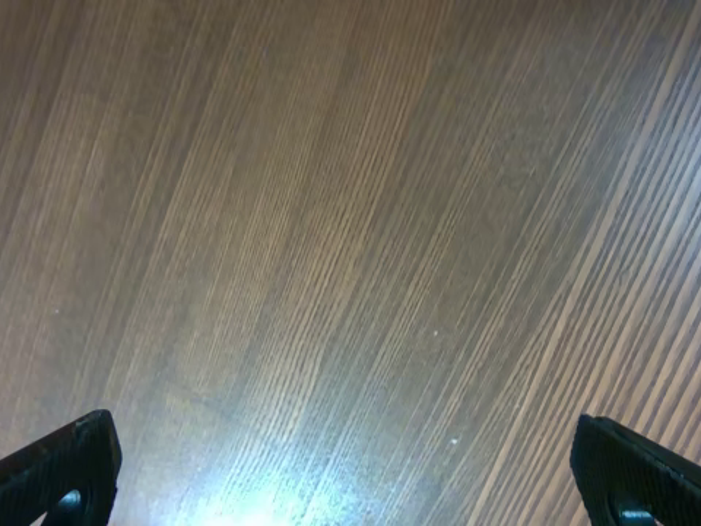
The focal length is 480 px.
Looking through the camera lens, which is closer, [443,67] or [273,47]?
[443,67]

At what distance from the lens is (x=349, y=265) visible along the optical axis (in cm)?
29.7

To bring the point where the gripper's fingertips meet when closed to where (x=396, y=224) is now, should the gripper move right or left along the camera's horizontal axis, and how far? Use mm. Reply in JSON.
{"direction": "right", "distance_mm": 27}

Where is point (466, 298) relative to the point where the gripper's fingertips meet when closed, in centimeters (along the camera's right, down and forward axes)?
(6.8, -1.3, 18.5)

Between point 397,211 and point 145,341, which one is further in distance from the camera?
point 145,341

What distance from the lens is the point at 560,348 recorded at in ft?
0.881

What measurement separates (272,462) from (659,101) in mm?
318

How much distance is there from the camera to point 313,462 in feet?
1.020

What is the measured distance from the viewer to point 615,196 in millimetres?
258

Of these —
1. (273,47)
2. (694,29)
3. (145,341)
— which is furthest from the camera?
(145,341)

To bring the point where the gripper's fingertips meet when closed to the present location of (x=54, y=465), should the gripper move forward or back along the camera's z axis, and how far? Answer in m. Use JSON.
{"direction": "back", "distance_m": 0.021}

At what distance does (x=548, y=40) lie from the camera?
0.263 m

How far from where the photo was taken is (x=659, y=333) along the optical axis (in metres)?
0.255

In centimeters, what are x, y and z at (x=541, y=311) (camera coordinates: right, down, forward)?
(11.0, 2.8, 27.0)

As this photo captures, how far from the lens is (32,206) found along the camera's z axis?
0.358 m

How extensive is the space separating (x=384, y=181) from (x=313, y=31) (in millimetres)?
106

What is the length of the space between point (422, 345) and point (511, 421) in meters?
0.068

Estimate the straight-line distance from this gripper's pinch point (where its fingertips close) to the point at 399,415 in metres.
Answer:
0.210

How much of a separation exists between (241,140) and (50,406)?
0.254 metres

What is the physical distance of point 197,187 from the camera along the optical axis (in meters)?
0.322

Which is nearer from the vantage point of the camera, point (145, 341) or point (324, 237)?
point (324, 237)

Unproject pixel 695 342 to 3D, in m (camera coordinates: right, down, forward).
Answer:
(0.187, 0.043, 0.251)

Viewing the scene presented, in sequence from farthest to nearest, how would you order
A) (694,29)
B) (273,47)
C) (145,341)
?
1. (145,341)
2. (273,47)
3. (694,29)

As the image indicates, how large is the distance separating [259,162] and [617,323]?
0.236 m

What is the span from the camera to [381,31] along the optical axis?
28.6 centimetres

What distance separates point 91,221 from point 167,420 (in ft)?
0.504

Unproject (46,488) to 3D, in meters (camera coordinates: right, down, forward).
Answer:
(-0.047, 0.035, 0.073)
